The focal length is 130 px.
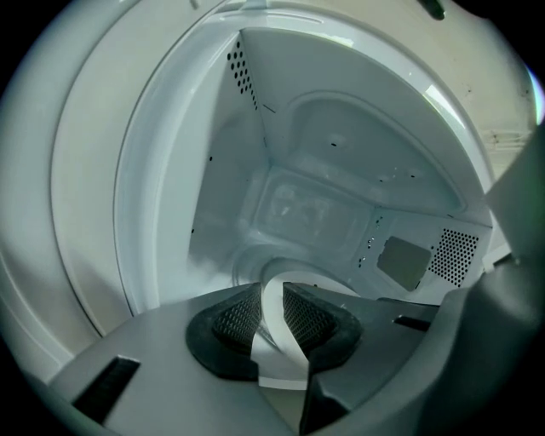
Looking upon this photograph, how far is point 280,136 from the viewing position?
0.143 meters

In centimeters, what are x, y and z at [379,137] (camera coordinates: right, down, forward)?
(11.2, -8.7, 9.7)

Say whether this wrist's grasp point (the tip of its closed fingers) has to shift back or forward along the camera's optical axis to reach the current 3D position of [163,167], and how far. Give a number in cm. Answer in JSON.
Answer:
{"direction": "back", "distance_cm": 7.4}

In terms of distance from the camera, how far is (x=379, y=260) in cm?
22.0

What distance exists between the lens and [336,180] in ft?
0.817

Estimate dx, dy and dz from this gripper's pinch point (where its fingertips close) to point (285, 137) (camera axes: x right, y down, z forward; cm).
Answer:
(0.8, -15.7, 3.5)

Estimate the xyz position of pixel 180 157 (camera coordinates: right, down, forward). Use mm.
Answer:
(-38, -26, 43)

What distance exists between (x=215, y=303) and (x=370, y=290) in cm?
27.9

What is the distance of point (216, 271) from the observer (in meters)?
0.139

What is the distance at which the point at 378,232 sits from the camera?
249mm

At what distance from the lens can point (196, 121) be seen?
0.041m

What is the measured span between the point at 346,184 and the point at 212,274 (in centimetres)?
28.6

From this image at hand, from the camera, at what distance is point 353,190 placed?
9.98 inches

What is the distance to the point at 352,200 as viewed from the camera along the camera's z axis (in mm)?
278

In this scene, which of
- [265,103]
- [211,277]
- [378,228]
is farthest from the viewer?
[378,228]

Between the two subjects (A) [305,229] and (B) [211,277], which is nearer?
(B) [211,277]

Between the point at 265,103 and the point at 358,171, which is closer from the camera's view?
the point at 265,103

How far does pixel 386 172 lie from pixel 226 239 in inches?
10.42

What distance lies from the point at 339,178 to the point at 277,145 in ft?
0.472

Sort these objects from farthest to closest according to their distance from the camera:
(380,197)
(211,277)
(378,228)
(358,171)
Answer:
(378,228), (380,197), (358,171), (211,277)

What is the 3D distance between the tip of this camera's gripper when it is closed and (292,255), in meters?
0.171

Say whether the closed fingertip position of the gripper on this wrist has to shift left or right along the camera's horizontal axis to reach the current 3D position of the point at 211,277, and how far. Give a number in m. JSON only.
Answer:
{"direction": "left", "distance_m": 0.075}

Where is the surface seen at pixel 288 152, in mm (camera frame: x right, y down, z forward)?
(26, -113, 200)

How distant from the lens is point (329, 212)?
0.287 metres

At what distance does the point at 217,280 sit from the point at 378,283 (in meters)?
0.287

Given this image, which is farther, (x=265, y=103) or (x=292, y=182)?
(x=292, y=182)

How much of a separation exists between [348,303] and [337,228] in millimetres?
258
